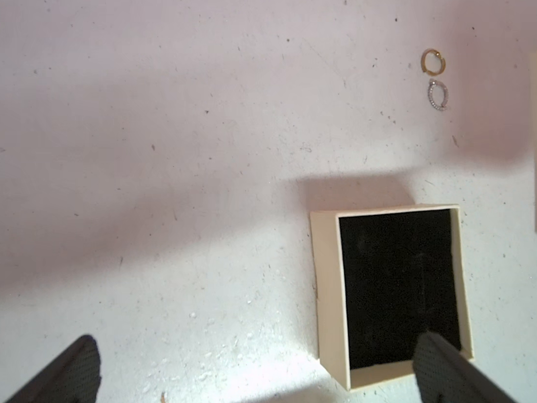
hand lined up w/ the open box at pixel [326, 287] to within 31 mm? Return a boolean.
false
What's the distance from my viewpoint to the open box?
182 mm
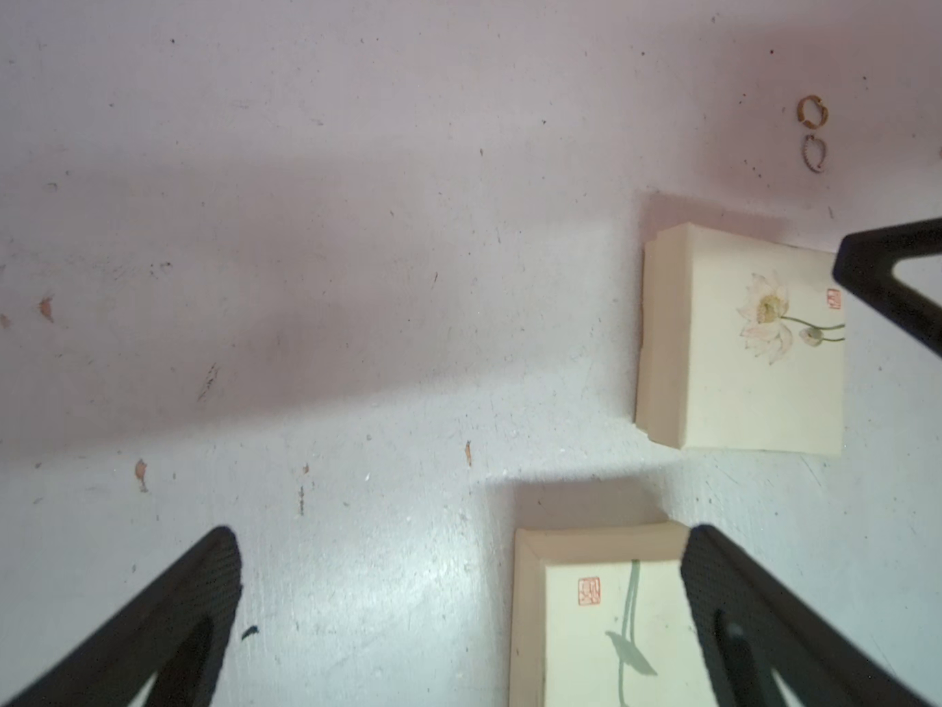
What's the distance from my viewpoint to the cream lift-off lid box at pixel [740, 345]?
194 mm
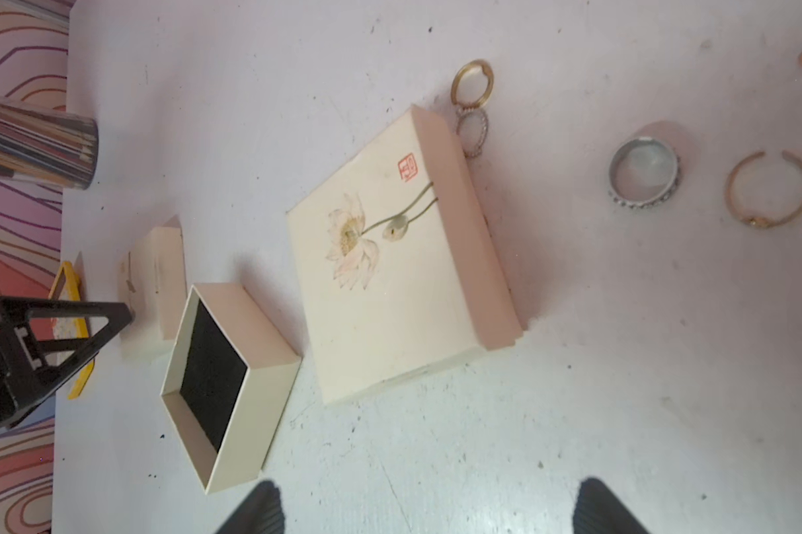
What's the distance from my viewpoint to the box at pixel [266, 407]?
260 mm
